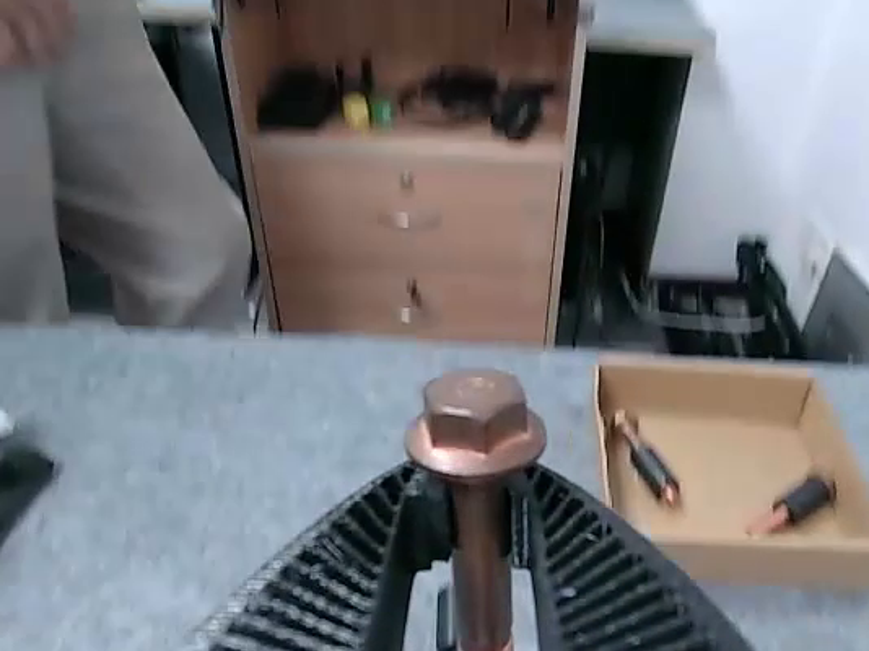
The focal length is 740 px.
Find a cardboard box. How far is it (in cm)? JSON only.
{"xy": [739, 432], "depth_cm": 51.3}
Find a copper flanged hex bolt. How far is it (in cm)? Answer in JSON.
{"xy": [475, 433], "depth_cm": 11.7}
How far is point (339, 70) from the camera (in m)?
1.274
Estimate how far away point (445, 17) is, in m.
1.234
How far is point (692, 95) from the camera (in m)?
1.487
